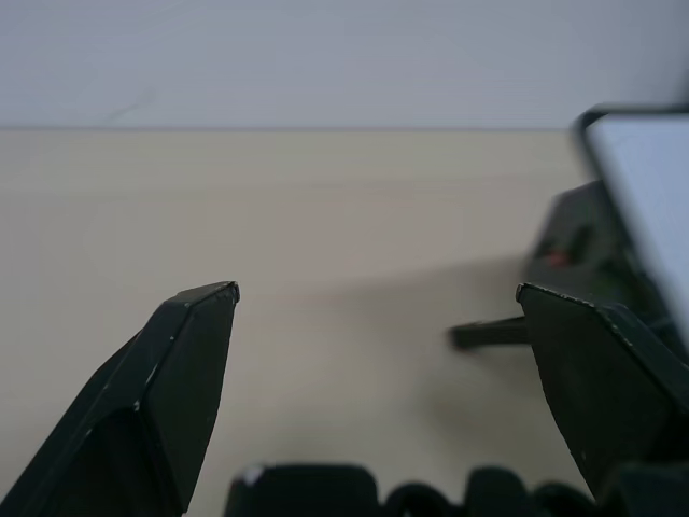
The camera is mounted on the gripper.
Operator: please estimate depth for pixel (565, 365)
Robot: 8.2 centimeters
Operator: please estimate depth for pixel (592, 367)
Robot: 7.4 centimeters
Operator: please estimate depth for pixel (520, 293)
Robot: 10.5 centimeters
